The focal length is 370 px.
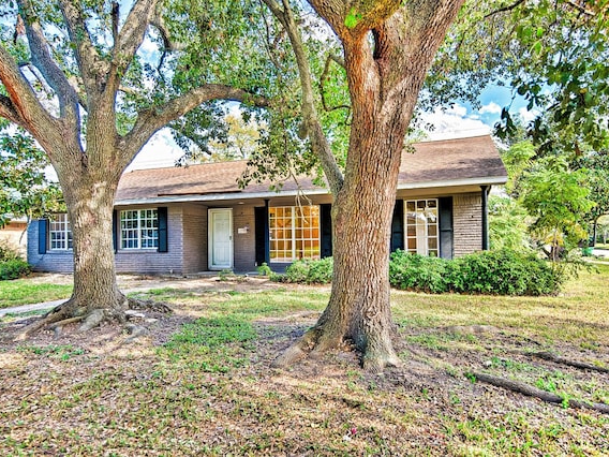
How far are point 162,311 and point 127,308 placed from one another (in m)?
0.61

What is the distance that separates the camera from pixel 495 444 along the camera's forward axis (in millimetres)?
2458

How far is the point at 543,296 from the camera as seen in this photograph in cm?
808

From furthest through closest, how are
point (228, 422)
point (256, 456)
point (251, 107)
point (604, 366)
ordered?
point (251, 107)
point (604, 366)
point (228, 422)
point (256, 456)

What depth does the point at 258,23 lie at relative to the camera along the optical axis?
23.1 feet

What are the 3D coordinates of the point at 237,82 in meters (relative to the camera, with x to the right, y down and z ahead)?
(-1.17, -2.57, 6.52)

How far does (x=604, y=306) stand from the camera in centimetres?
696

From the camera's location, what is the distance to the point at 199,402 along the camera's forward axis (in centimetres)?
311

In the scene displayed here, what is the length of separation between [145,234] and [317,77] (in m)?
9.76

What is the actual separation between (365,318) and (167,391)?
2.05 metres

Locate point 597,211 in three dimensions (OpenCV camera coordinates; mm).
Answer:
(14432, -821, 18022)

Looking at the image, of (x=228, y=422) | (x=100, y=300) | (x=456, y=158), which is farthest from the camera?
(x=456, y=158)

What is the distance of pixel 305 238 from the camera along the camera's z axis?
13.3 metres

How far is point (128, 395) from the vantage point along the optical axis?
10.8 ft

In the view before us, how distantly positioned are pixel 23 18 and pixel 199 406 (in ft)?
22.4

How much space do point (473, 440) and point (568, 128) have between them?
2800mm

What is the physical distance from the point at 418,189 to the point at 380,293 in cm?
712

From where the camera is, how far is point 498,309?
6788 mm

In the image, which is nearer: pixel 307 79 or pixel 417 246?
pixel 307 79

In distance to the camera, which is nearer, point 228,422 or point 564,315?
point 228,422

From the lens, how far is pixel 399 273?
9418mm

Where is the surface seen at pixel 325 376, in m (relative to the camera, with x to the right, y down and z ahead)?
(0.20, 1.41, 3.55)

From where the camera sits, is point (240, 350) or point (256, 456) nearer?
point (256, 456)
